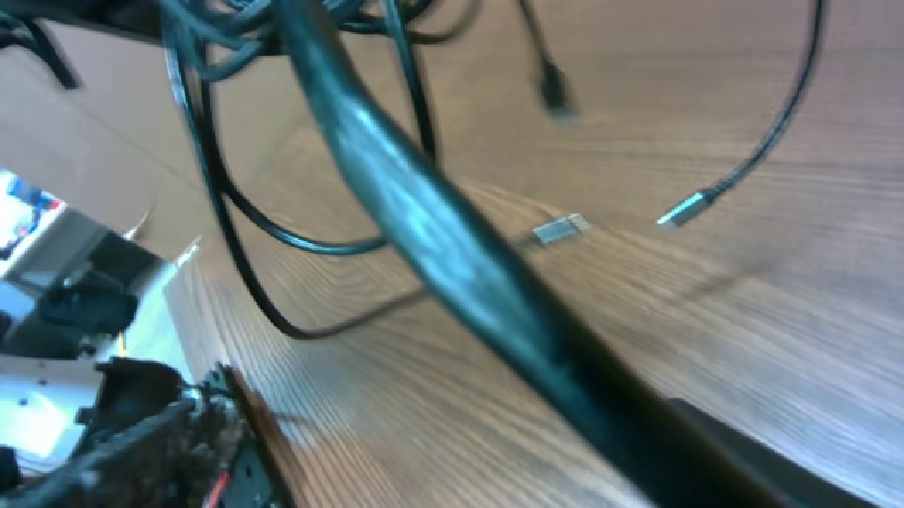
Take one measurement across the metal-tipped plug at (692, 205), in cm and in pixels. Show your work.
Actual size ~ 4.5 cm
Opposite edges: (662, 226), (712, 193)
Size in pixels = sqrt((712 - 662)**2 + (226 - 193)**2) = 60 px
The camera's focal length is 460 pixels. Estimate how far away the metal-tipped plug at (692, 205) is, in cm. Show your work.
Depth = focal length * actual size / size in pixels = 460 * 4.5 / 60 = 34.5 cm
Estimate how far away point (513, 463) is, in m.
0.329
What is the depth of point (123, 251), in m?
3.188
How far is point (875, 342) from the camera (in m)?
0.255
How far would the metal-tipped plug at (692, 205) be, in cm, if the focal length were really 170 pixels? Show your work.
Depth = focal length * actual size / size in pixels = 170 * 4.5 / 60 = 12.8 cm
